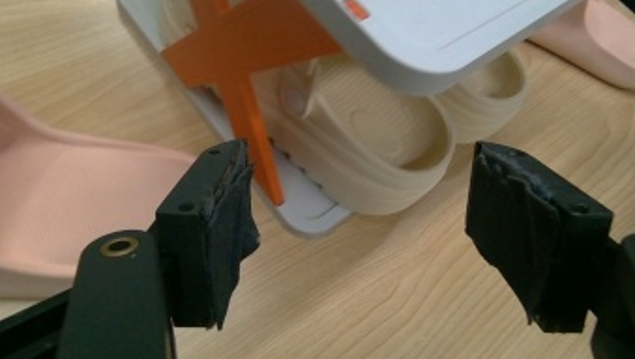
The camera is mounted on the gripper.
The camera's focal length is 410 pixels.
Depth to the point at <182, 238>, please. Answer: 7.3cm
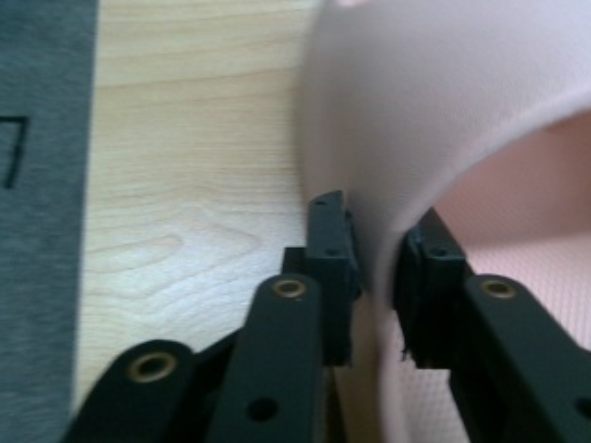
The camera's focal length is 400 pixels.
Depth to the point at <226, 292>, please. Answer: 12.9cm
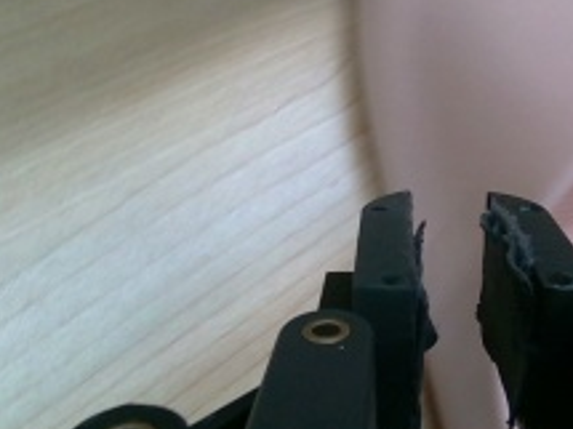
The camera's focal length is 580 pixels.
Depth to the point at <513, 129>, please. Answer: 12.0cm
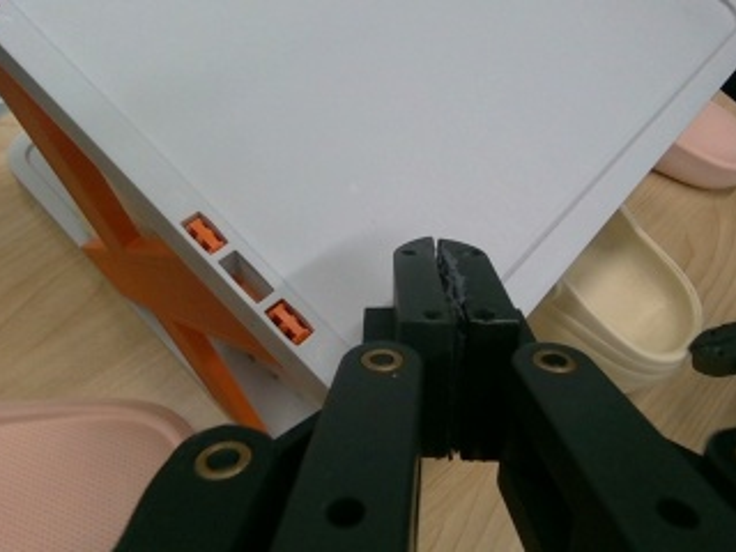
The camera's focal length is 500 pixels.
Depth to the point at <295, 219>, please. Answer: 11.5cm
